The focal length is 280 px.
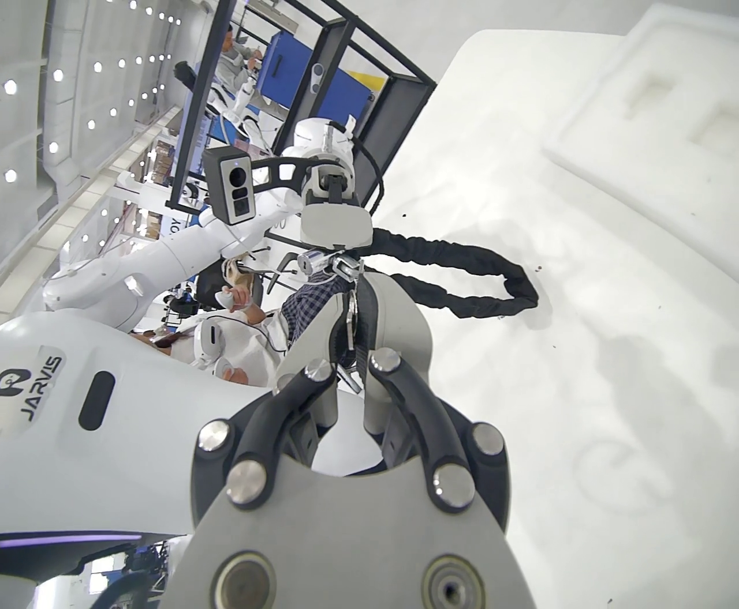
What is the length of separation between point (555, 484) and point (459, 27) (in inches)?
83.70

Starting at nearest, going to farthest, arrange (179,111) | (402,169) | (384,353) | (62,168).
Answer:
(384,353)
(402,169)
(62,168)
(179,111)

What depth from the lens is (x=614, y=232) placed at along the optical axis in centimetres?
30.7

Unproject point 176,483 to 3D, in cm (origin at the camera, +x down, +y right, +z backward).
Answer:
(21.8, -20.9, -29.9)

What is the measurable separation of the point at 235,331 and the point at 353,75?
2511mm

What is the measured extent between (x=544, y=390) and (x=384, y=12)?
10.424 ft

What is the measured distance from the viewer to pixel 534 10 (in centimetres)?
108.2

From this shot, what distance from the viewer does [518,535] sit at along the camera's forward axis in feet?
1.058

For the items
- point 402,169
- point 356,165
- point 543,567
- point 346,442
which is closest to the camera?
point 543,567

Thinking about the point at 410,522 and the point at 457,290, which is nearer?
the point at 410,522

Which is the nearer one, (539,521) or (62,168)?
(539,521)

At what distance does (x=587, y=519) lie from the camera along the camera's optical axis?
0.893ft

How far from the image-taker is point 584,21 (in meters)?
0.901

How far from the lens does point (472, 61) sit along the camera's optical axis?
0.533 m

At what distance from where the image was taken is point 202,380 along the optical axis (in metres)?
0.397

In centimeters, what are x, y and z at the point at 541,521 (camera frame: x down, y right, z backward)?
(27.8, 22.2, -30.7)

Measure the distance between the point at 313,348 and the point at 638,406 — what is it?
36.2 cm

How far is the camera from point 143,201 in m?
5.126

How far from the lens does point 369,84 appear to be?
218.4 centimetres

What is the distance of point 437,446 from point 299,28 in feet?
17.959

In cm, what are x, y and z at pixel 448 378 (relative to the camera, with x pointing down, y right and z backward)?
(14.3, 14.9, -45.5)

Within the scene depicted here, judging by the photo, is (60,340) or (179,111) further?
(179,111)

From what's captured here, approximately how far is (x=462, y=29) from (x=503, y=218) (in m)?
1.734
